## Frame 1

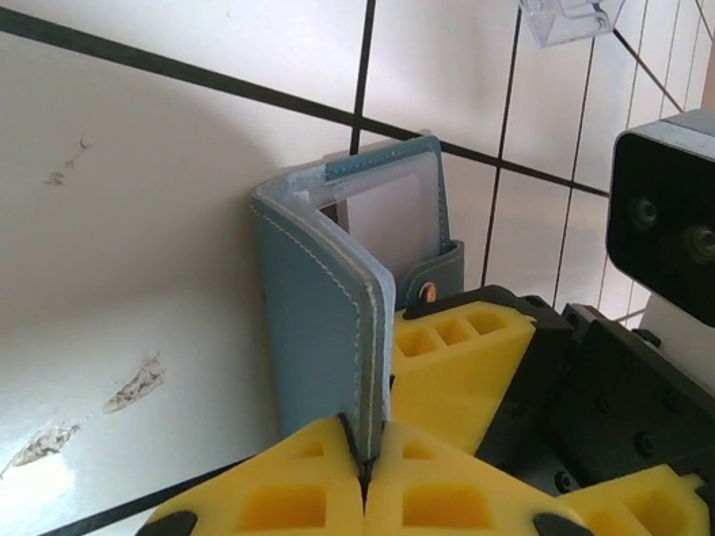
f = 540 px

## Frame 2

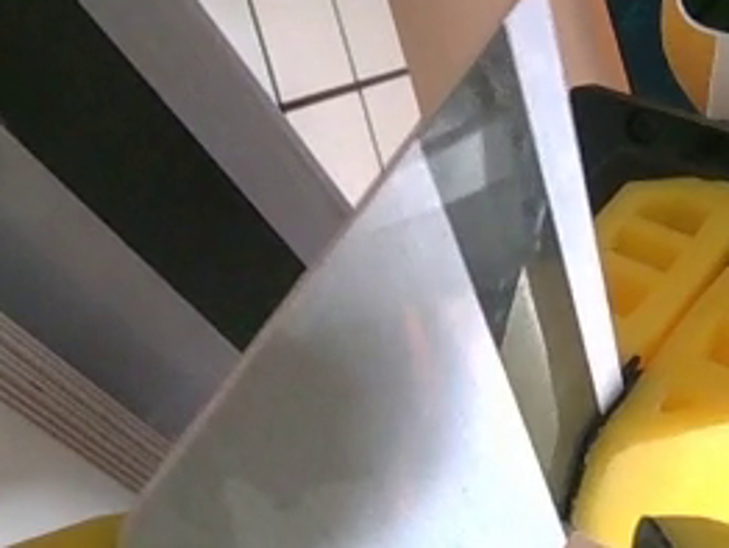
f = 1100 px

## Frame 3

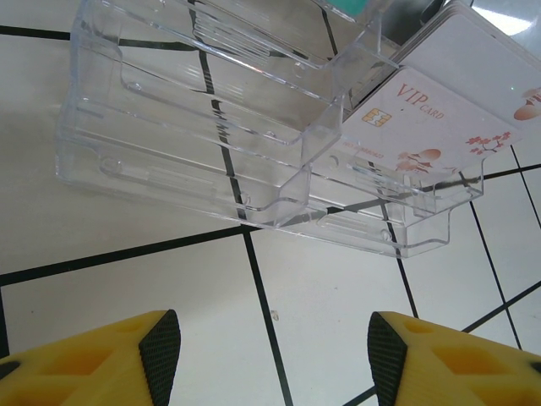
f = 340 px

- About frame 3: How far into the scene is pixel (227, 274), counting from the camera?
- 157 mm
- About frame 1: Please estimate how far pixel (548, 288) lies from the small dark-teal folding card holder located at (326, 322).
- 247 mm
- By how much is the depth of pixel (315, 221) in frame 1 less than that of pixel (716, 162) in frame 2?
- 88 mm
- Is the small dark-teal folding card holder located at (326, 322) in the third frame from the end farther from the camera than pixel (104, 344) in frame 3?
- Yes
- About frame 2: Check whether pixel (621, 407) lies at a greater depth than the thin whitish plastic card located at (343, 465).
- Yes
